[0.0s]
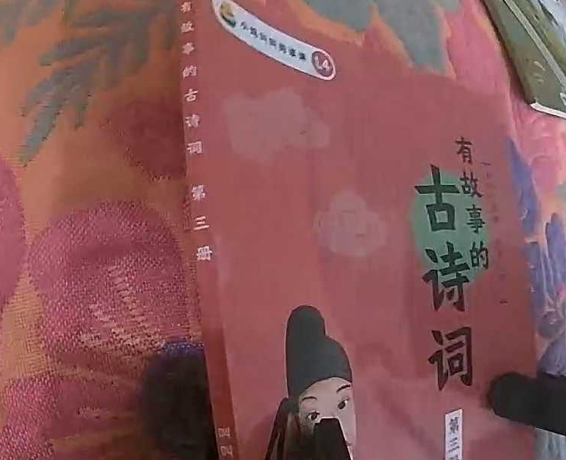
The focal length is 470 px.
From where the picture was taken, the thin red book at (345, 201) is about 148 millimetres away.
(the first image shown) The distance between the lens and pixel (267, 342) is 117 millimetres.
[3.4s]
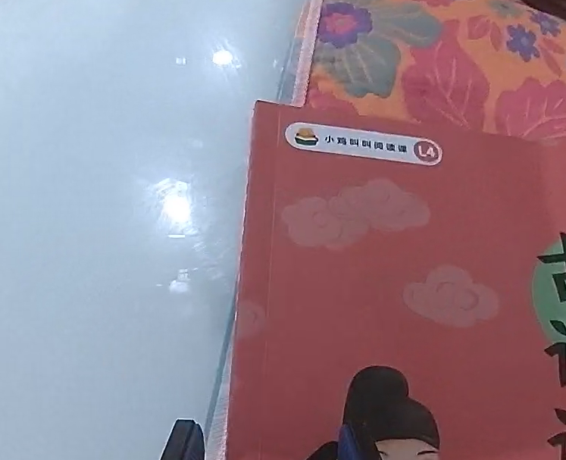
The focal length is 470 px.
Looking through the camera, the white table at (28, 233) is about 217 millimetres away.
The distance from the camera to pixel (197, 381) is 181 millimetres.
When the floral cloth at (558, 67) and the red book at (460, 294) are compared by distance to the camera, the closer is the red book.
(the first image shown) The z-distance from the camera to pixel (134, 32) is 120 millimetres.
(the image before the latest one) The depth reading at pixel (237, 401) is 105 millimetres.
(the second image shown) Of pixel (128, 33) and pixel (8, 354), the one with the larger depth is pixel (128, 33).
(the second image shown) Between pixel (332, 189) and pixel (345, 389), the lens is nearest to pixel (345, 389).
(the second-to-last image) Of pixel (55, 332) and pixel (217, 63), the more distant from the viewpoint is pixel (217, 63).
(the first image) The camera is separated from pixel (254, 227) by 122 millimetres.
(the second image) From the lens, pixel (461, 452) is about 115 millimetres away.
